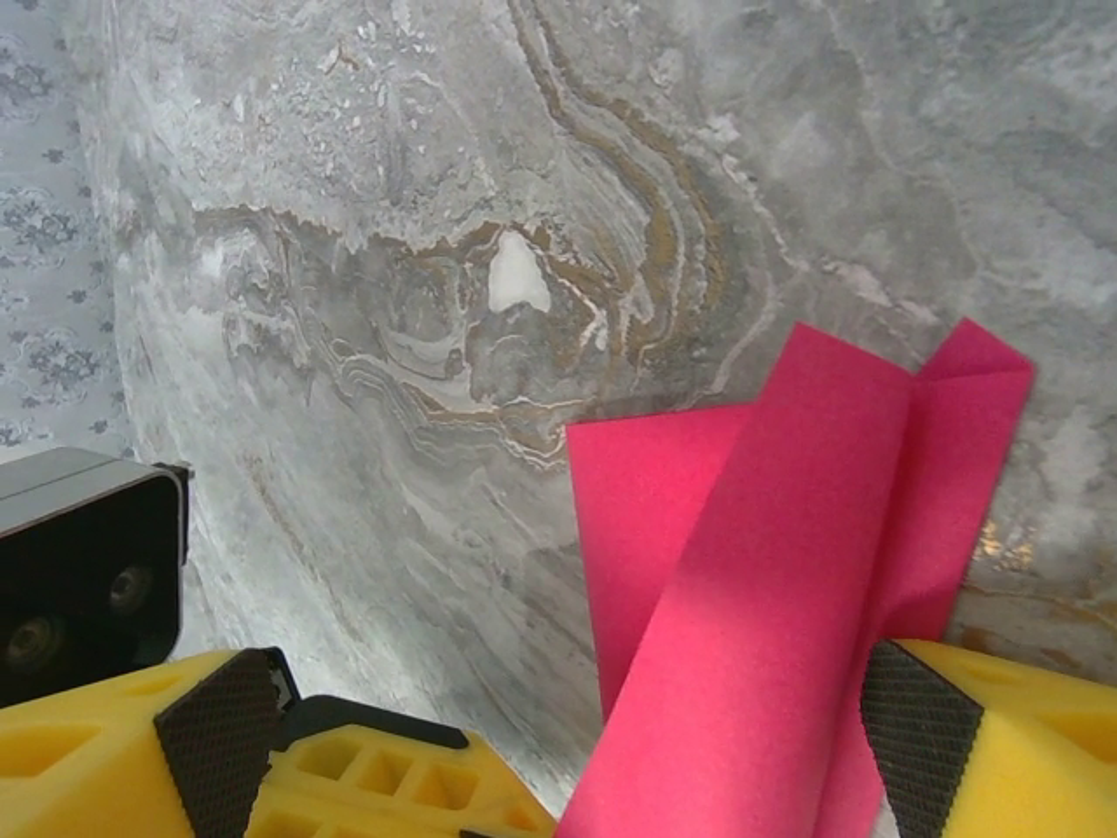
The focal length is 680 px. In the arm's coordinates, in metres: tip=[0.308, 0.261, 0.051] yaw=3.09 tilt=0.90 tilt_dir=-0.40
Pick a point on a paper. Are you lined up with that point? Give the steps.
Paper: at (786, 531)
Spot straight below the gripper: (630, 648)
Offset right in the image ~ 0.018 m
Offset up in the image ~ 0.020 m
Image right, in the arm's axes = (cos(yaw), sin(yaw)) = (cos(3.09), sin(3.09)) = (-0.999, 0.052)
Image up, in the arm's axes = (-sin(yaw), cos(yaw)) = (-0.052, -0.999)
Move = offset right * image right + offset up * image up = 0.018 * (-0.999, 0.052) + 0.020 * (-0.052, -0.999) = (-0.019, -0.019) m
Goal = tip + move = (0.308, 0.261) + (-0.019, -0.019) = (0.289, 0.242) m
Length of the move = sqrt((-0.019)**2 + (-0.019)**2) = 0.027 m
Lined up (within 0.02 m)? 0.027 >= 0.02, so no
